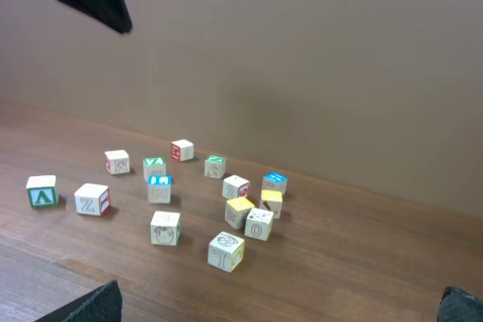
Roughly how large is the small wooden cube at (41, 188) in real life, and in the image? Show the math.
True size ≈ 4.0 cm
Edges: (40, 176), (44, 206)
Size in the image = √((44 - 40)² + (206 - 176)²) = 30 px
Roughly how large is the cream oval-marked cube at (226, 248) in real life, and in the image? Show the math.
True size ≈ 4.0 cm
Edges: (220, 269), (231, 234)
Size in the image = √((231 - 220)² + (269 - 234)²) = 37 px
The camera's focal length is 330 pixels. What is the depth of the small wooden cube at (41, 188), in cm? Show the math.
Depth = focal length · true size / size in the image = 330 · 4.0 / 30 = 44.0 cm
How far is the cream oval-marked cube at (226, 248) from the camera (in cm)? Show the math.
Depth = focal length · true size / size in the image = 330 · 4.0 / 37 = 35.7 cm
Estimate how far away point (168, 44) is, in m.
0.620
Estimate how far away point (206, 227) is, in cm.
43.5
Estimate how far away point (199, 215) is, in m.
0.460
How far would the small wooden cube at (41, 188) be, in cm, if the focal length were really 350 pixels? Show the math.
Depth = focal length · true size / size in the image = 350 · 4.0 / 30 = 46.7 cm
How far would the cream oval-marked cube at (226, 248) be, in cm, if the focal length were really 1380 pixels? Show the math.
Depth = focal length · true size / size in the image = 1380 · 4.0 / 37 = 149.2 cm
